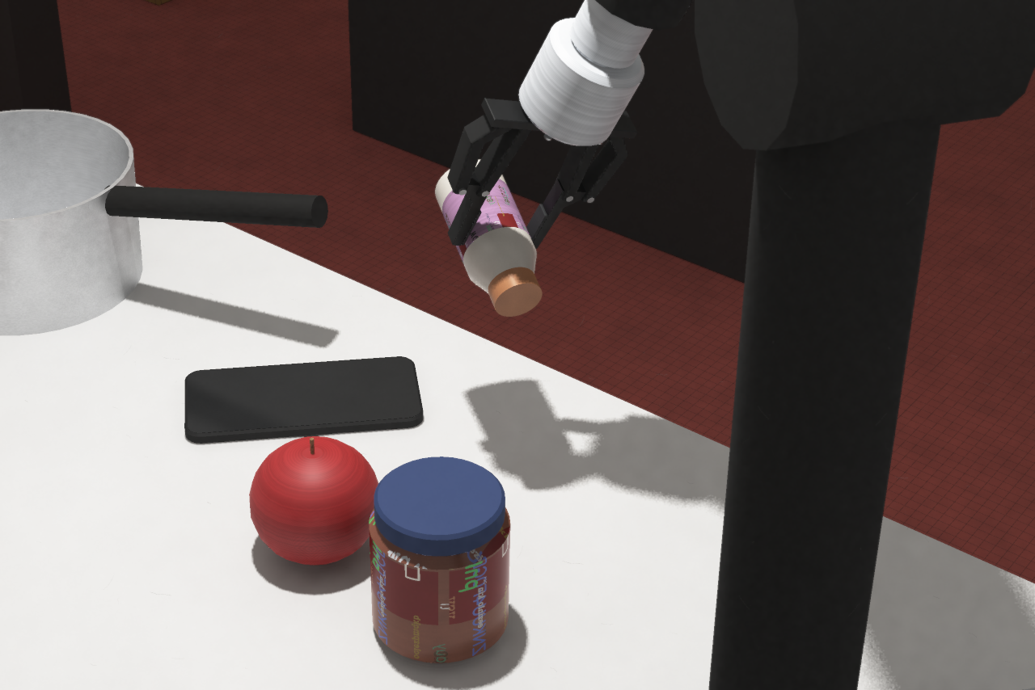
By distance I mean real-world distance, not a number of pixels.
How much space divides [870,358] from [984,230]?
224.8cm

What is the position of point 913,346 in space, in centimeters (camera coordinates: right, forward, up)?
(56.2, 252.6, -0.2)

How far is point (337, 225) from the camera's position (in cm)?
277.5

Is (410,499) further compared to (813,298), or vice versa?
(410,499)

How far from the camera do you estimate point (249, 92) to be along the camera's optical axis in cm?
315.3

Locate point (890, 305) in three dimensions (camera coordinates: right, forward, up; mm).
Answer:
(133, 634, 14)

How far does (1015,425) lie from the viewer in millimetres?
2374

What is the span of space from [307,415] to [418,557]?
248mm

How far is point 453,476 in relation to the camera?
3.247ft

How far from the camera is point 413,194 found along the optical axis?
286.1 centimetres

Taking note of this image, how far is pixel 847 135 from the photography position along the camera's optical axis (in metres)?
0.59

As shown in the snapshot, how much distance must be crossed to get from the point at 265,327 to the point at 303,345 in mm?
37

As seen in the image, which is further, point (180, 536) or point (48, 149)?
point (48, 149)

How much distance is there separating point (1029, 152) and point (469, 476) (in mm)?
2258

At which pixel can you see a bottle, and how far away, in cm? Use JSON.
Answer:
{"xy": [496, 249], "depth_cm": 106.0}

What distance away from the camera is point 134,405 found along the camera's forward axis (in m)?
1.20

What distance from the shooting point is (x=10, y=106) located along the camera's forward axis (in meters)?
2.74

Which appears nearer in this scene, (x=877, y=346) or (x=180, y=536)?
(x=877, y=346)
